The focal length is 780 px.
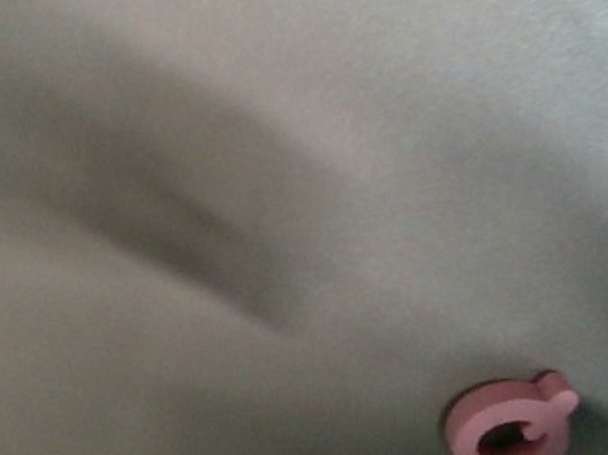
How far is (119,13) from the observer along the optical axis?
6.21 inches

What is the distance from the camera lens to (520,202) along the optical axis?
0.618ft

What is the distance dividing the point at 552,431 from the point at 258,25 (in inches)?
5.35

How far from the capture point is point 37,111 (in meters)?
0.17

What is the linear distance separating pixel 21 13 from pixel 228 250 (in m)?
0.07

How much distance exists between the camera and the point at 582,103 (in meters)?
0.18

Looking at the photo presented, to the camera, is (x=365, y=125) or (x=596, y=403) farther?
(x=596, y=403)

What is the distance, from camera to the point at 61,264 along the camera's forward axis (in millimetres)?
187

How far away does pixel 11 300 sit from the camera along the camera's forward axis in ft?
0.62

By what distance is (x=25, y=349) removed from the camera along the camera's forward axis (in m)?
0.20

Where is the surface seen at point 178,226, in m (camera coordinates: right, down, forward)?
(-0.030, 0.000, 0.184)

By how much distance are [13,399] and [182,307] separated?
56 mm

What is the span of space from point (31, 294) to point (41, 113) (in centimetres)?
4.9

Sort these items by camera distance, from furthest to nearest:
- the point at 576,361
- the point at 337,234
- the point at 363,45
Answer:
1. the point at 576,361
2. the point at 337,234
3. the point at 363,45

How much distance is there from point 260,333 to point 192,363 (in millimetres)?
20

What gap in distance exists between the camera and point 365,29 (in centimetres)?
16.4

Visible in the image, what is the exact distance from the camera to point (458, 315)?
204 millimetres

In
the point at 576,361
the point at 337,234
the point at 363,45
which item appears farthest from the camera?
the point at 576,361

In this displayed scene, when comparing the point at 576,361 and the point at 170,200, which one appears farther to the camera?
the point at 576,361

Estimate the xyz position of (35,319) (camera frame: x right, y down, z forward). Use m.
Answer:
(-0.068, 0.023, 0.194)

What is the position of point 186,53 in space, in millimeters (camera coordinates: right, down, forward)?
(-25, -37, 163)

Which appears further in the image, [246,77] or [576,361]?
[576,361]
